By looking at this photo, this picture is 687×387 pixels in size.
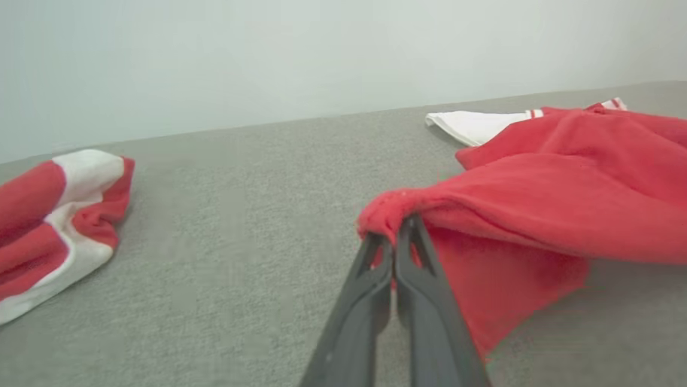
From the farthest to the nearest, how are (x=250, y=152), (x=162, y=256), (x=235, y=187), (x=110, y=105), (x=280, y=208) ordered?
(x=110, y=105) > (x=250, y=152) > (x=235, y=187) > (x=280, y=208) > (x=162, y=256)

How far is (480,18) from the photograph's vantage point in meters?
0.564

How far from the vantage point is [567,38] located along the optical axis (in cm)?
60.7

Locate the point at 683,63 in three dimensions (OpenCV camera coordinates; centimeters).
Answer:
(72.1, -28.2, 68.1)

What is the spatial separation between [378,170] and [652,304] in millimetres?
209

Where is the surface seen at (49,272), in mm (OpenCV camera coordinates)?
(-157, 43, 205)

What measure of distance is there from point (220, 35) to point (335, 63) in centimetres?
15.9

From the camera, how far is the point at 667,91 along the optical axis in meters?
0.472

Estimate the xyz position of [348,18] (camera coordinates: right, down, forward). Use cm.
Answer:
(0.7, -25.1, 53.2)

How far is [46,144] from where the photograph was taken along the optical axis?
545 millimetres

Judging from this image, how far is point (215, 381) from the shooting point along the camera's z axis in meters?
0.172

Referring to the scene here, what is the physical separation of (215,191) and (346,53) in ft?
1.155

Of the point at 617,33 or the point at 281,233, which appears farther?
the point at 617,33

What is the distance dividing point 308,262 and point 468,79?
51.6 cm

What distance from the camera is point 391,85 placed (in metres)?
0.595

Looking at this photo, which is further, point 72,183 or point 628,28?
point 628,28

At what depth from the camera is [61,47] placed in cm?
49.0

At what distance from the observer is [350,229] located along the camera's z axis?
0.802 ft

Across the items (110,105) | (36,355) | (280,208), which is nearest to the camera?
(36,355)

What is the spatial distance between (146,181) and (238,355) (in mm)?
196

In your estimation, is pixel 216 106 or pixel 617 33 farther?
pixel 617 33

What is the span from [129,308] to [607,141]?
308mm

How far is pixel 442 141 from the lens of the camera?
343 millimetres
